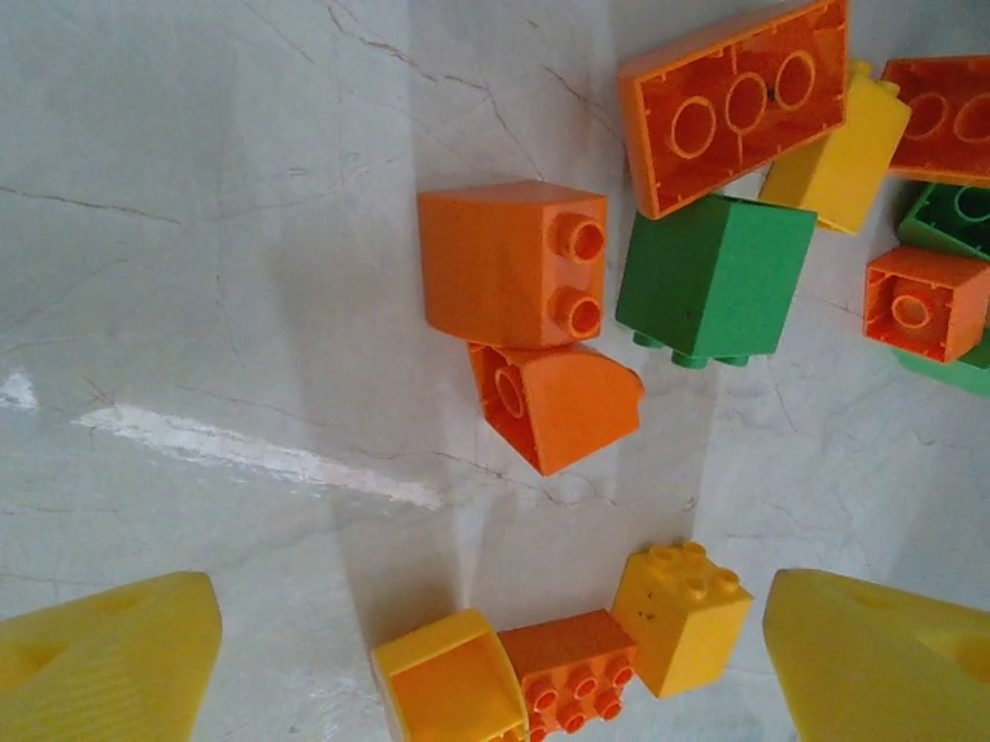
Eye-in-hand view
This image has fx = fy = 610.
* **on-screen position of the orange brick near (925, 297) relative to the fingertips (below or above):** above
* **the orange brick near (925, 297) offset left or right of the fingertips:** 152mm right
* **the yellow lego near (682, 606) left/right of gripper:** right
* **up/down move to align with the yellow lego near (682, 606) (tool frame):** 85mm down
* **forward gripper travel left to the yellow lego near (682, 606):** 77mm
